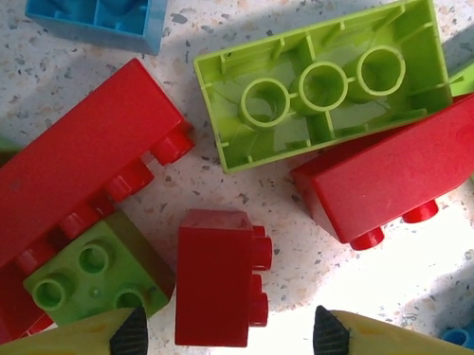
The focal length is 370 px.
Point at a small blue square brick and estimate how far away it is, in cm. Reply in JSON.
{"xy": [106, 6], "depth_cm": 10.1}
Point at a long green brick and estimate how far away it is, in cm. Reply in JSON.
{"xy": [334, 81], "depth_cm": 10.1}
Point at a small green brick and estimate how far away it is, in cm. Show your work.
Pixel: (110, 269)
Edge pixels: (57, 323), (151, 247)
Span in the image = sqrt((151 - 57)^2 + (323 - 247)^2) = 121 px
Actual span ≈ 3.5 cm
Depth = focal length * actual span / span in the image = 370 * 3.5 / 121 = 10.7 cm
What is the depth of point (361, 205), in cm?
9.2
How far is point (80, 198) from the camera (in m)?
0.09
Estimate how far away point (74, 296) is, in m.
0.10
